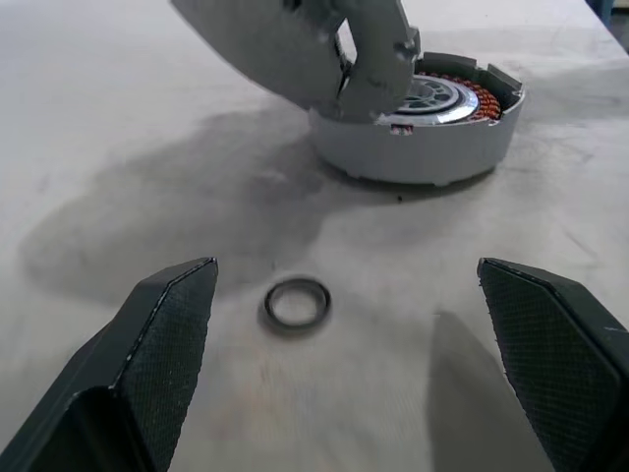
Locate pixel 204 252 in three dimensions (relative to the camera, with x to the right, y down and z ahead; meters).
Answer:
(-0.039, 0.005, 0.139)

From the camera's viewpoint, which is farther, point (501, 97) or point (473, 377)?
point (501, 97)

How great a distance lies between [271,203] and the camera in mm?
160

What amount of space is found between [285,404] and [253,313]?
1.21 inches

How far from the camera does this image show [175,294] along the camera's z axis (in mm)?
80

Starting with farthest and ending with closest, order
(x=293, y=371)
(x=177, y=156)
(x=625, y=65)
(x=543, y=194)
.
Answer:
(x=625, y=65) > (x=177, y=156) > (x=543, y=194) > (x=293, y=371)

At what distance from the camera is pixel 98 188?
0.574 feet

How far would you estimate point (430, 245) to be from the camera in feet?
0.446

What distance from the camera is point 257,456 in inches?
3.37

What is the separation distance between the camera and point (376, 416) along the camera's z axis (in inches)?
3.61

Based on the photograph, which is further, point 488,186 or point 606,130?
point 606,130

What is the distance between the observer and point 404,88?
0.384 feet

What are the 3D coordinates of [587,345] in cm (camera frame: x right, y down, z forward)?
(4.4, 1.7, 6.2)

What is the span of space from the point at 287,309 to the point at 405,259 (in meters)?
0.044

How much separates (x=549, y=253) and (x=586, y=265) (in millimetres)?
11

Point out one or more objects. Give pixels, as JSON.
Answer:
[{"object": "tiny dark ring", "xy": [296, 303]}]

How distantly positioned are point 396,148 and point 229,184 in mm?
75

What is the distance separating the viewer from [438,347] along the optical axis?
105 millimetres
